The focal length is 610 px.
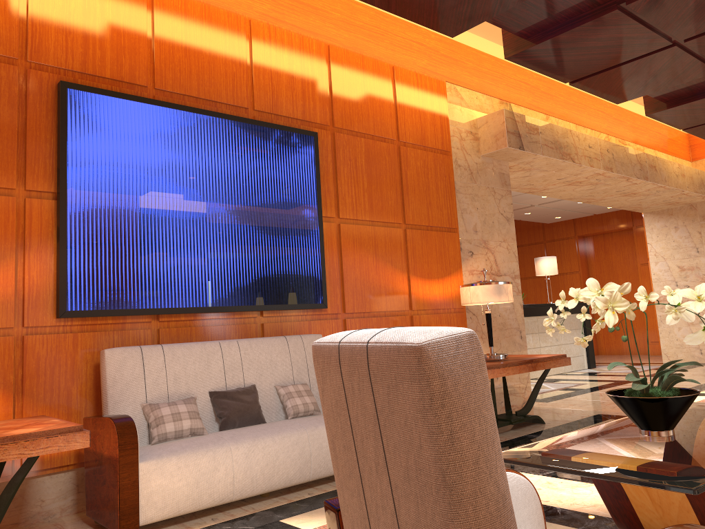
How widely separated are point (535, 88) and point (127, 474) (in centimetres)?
649

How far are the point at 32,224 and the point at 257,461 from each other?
74.8 inches

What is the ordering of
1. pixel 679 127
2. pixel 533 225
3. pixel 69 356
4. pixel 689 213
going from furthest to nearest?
1. pixel 533 225
2. pixel 689 213
3. pixel 679 127
4. pixel 69 356

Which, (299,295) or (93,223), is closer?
(93,223)

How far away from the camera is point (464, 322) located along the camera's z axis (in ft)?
19.7

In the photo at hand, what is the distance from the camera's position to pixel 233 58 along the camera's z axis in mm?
4680

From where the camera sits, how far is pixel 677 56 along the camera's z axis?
5.70 metres

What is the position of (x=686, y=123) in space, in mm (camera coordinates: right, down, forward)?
(4281, -1494, 7829)

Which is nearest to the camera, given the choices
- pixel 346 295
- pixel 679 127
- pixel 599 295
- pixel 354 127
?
pixel 599 295

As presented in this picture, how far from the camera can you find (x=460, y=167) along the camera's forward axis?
6421mm

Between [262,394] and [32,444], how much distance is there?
5.32 ft

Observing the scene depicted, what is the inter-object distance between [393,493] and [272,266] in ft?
11.7

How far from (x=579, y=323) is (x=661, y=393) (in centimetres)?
877

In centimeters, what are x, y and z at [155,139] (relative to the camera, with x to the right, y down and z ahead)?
(-133, -68, 411)

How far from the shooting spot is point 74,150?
12.3ft

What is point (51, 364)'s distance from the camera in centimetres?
354

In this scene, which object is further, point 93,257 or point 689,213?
point 689,213

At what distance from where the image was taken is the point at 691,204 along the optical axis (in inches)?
424

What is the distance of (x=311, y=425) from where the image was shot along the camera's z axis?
12.6ft

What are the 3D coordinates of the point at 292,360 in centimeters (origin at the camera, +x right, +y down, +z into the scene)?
(-42, 84, 427)

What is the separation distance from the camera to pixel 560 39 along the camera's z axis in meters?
5.20

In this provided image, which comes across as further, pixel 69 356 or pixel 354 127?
pixel 354 127

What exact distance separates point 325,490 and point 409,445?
2.97 m
